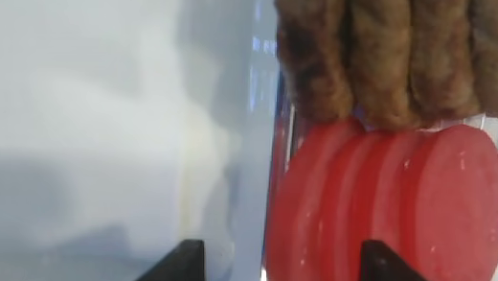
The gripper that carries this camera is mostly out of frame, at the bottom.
<question>how far do the fingers have to go forward to get to the tomato slice seen at (292, 263)
Report lengths in centimetres.</question>
<answer>2.2 centimetres.</answer>
<question>what sideways move puts the gripper in line with the tomato slice seen at (292, 263), in centimetres?</question>
<answer>0.3 centimetres right.</answer>
